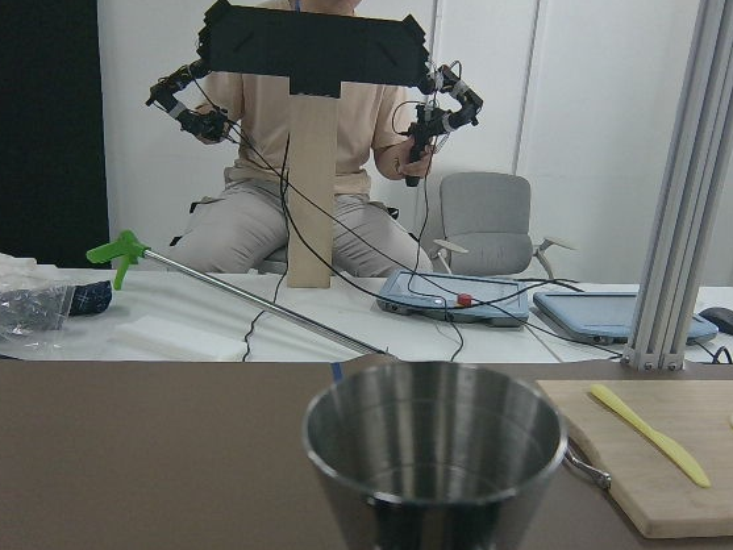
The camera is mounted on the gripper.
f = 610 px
Seen from the camera, the spot at pixel x=387, y=241 lies at a depth of 1.54 m.
Seen from the camera, the spot at pixel x=40, y=426 lies at a depth of 0.55 m.
The camera is separated from the spot at pixel x=87, y=463 by 0.50 m.
